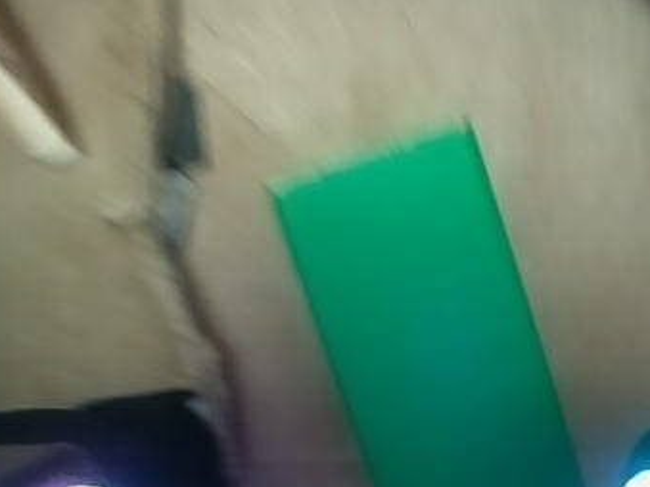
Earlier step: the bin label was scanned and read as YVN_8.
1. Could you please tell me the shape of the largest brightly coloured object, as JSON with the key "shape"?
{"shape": "rectangular"}
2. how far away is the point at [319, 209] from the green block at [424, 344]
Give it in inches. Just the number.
0.9
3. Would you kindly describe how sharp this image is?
The image is blurry, with soft and smeared edges.
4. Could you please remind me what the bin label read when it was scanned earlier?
The bin label read YVN_8.
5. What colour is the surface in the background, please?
Light beige or tan
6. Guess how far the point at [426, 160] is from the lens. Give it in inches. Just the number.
3.3
